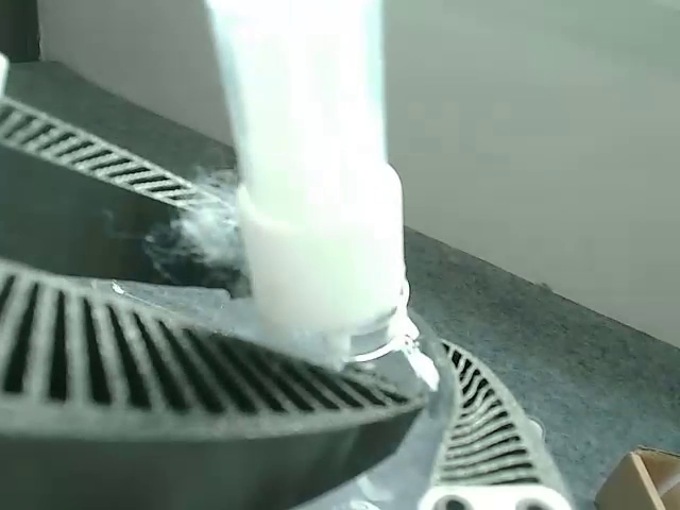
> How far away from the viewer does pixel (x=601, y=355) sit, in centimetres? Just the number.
38.3
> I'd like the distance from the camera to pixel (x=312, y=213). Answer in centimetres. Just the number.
6.1
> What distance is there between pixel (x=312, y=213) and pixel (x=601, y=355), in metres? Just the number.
0.390
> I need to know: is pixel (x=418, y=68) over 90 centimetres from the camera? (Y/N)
N.
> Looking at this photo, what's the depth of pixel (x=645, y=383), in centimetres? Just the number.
36.6
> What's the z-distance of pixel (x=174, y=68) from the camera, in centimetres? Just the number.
55.5
